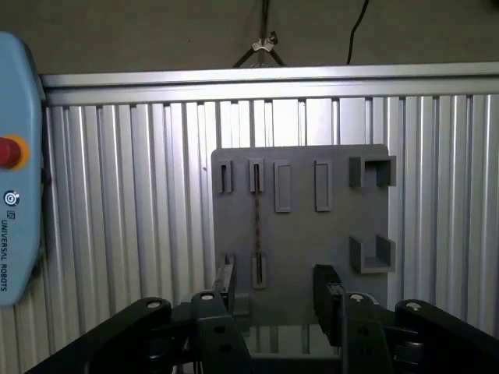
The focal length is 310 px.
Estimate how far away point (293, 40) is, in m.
1.118
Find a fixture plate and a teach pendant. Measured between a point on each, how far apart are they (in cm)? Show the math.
Fixture plate: pixel (304, 234), depth ≈ 36.5 cm
Teach pendant: pixel (15, 179), depth ≈ 32.5 cm
Offset in the image plane ≈ 32.0 cm
Depth offset = 36.5 - 32.5 = 4.0 cm
Distance = √(offset in the image plane² + depth offset²) = √(32.0² + 4.0²) = 32.2 cm
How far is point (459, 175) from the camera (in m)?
0.366
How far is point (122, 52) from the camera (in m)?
1.104
